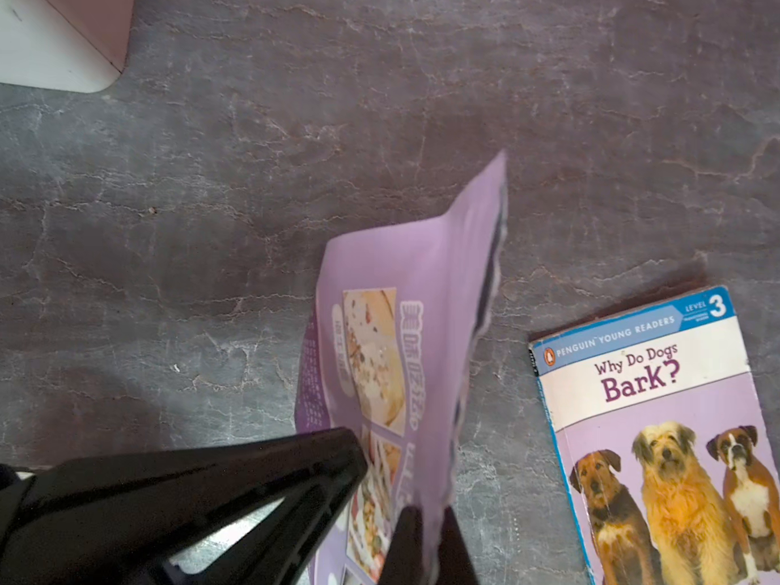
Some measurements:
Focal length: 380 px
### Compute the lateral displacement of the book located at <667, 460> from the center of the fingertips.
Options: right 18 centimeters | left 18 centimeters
right 18 centimeters

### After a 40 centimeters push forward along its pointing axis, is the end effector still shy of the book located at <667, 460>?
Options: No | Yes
No

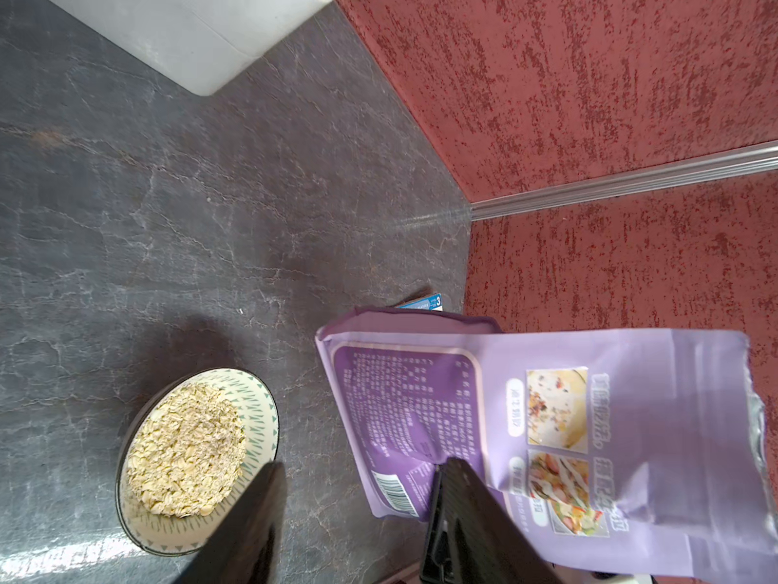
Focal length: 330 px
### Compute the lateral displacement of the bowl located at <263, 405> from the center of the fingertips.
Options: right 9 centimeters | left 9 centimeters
left 9 centimeters

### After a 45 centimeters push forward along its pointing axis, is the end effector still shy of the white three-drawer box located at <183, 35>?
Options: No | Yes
No

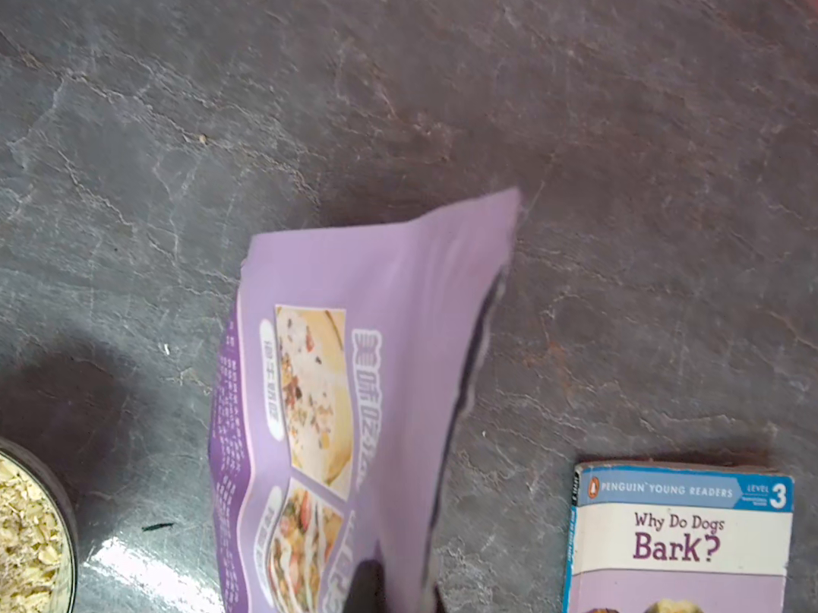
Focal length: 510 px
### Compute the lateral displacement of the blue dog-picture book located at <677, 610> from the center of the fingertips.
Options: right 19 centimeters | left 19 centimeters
right 19 centimeters

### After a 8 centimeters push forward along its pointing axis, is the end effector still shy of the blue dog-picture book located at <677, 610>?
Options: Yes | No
Yes

